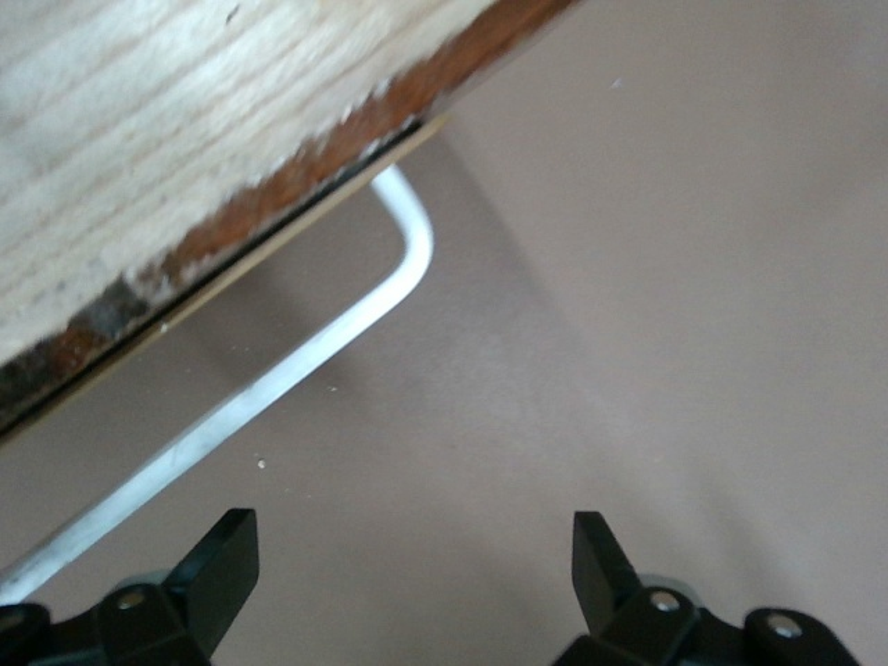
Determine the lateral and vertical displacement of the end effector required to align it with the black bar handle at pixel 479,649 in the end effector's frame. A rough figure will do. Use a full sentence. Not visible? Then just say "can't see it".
can't see it
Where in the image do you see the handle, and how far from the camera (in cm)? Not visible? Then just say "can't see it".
278,390, 28 cm
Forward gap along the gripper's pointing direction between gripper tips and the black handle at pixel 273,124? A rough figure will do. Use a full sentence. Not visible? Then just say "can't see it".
can't see it
